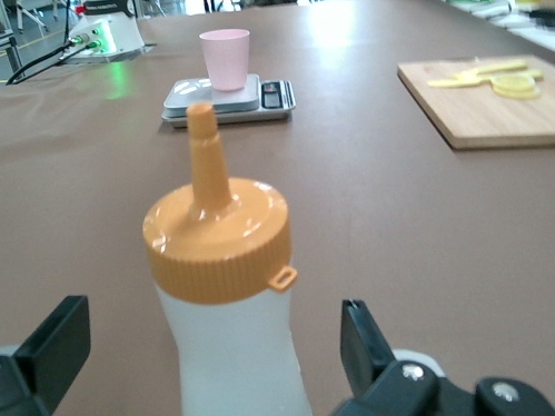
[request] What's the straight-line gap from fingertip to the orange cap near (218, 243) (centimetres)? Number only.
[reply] 4.2
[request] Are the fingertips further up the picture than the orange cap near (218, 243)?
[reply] no
